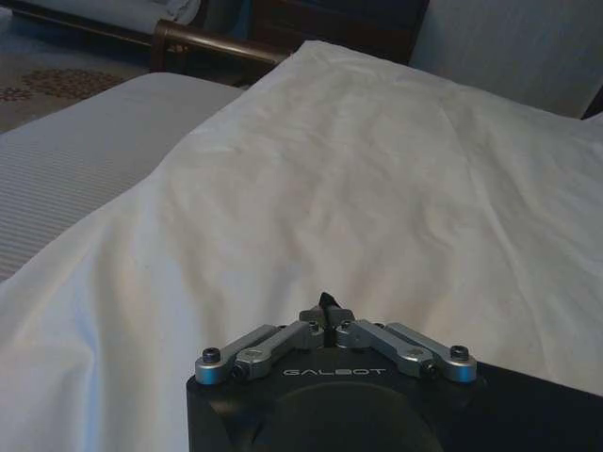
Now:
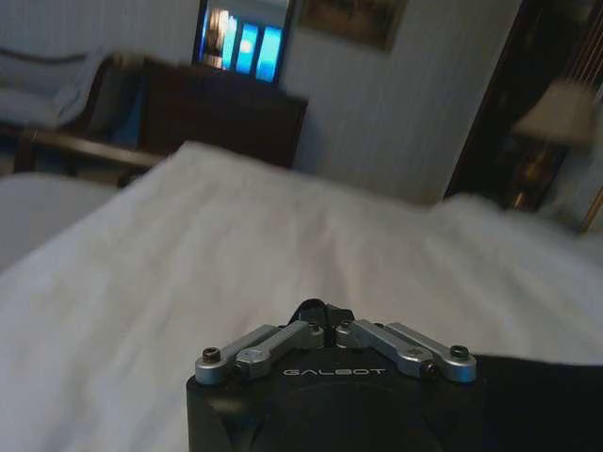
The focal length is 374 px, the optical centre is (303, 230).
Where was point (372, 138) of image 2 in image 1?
[502, 42]
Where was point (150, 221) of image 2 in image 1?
[297, 106]
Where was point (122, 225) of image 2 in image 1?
[273, 107]
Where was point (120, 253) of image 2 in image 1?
[280, 130]
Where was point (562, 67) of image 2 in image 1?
out of view
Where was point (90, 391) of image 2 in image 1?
[297, 241]
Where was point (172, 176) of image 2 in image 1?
[304, 68]
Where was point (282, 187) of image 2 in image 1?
[418, 83]
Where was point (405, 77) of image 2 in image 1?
out of view
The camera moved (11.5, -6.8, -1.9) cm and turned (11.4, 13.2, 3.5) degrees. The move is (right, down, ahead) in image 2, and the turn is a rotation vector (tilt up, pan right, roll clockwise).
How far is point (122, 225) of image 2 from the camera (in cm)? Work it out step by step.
Match in image 1: (273, 107)
Lens distortion: small
Corrected for the turn = (273, 107) rotated by (-11.4, -13.2, -3.5) degrees = (181, 186)
Disparity in x = 181 - 122 = 59 px
Pixels from centre = 181 - 303 = -122 px
Depth = (focal length · move right - pixels from centre · move ahead) / disparity = (374 · 11.5 - (-122) · (-1.9)) / 59 = (4301 - 231.8) / 59 = 4069.2 / 59 = 69.0 cm
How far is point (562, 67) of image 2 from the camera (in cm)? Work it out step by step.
Match in image 1: out of view, so can't triangulate
Depth ≈ 283.9 cm
